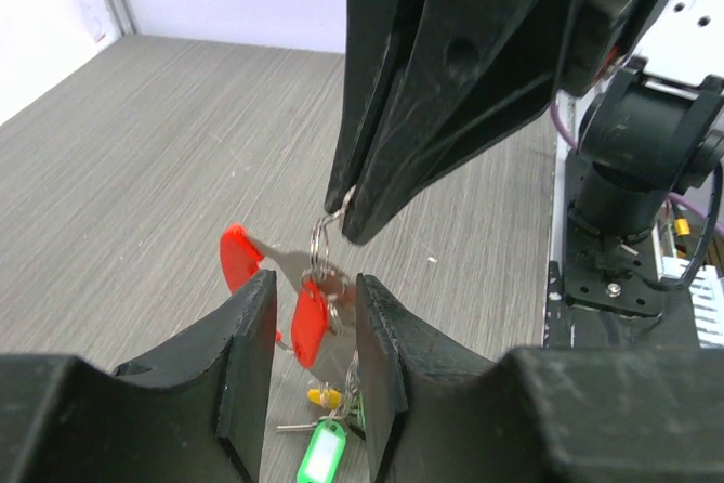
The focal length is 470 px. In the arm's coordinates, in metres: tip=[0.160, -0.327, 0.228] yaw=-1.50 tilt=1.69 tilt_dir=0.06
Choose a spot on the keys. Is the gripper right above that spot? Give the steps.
Keys: at (323, 446)
Going straight down, the gripper lands: below the image
Gap right in the image ≈ -0.016 m
Gap up in the image ≈ 0.021 m
Image right, in the arm's axes = (cos(yaw), sin(yaw)) = (cos(-1.50), sin(-1.50)) = (0.071, -0.997)
Image up, in the arm's axes = (-sin(yaw), cos(yaw)) = (0.997, 0.071)
Move = gap right * image right + gap up * image up = -0.016 * (0.071, -0.997) + 0.021 * (0.997, 0.071) = (0.020, 0.017) m
New position = tip + move = (0.160, -0.327) + (0.020, 0.017) = (0.180, -0.310) m
Length of the move = sqrt(0.020^2 + 0.017^2) = 0.026 m
Lined up (within 0.02 m)? 0.026 >= 0.02, so no
